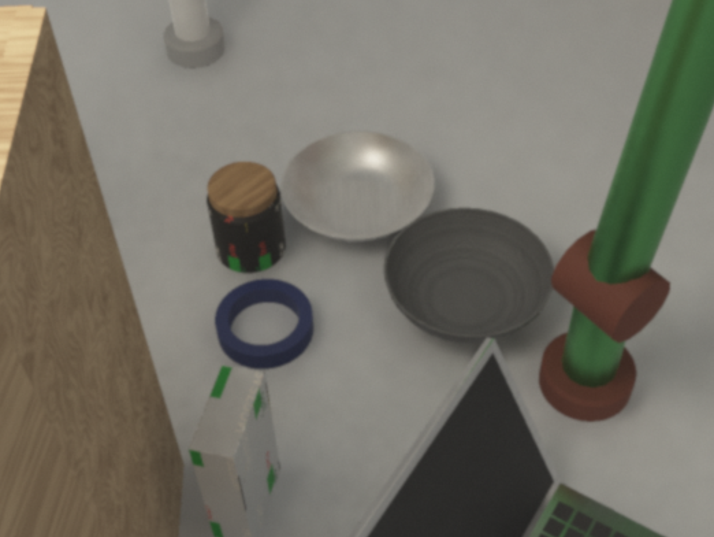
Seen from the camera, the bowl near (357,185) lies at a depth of 123.8 cm.
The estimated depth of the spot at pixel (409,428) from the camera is 101.7 cm.
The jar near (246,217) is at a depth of 108.6 cm.
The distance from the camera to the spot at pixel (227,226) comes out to 109.4 cm.
